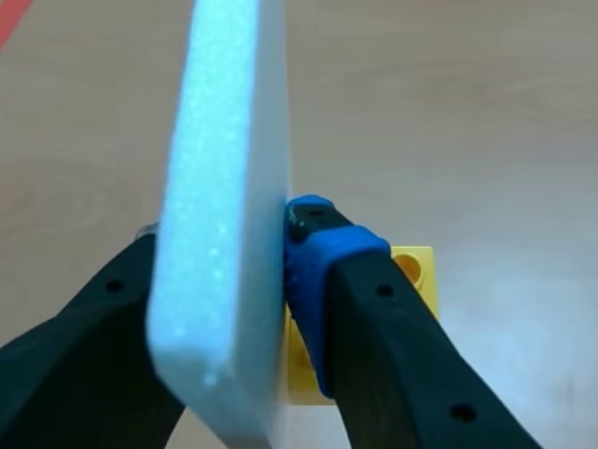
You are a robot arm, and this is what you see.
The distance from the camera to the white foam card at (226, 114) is 2.5 in.
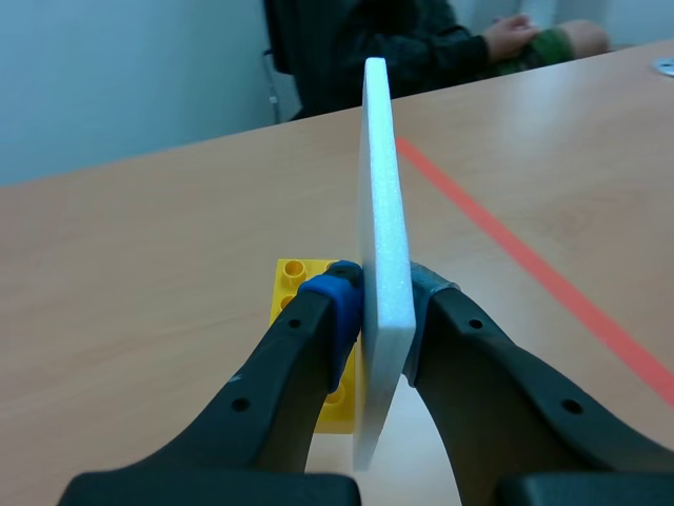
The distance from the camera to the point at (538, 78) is 21.4 in.
